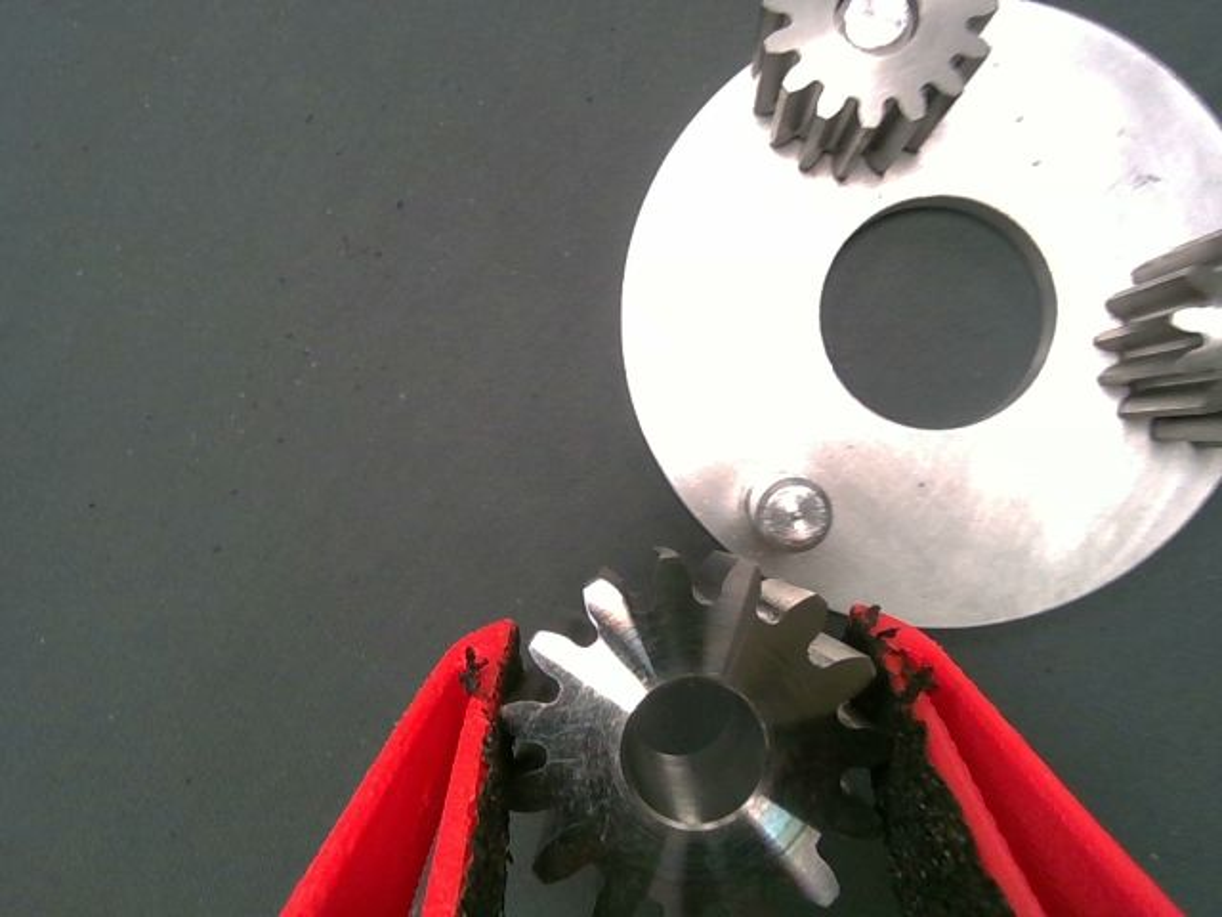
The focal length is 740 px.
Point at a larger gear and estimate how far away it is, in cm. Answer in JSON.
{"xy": [680, 778], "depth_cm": 8.4}
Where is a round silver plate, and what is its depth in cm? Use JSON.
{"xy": [1075, 144], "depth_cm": 15.7}
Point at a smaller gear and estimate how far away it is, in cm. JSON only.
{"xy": [860, 81], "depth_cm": 13.5}
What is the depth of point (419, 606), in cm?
17.7
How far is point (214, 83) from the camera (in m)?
0.183
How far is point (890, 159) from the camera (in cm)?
15.3
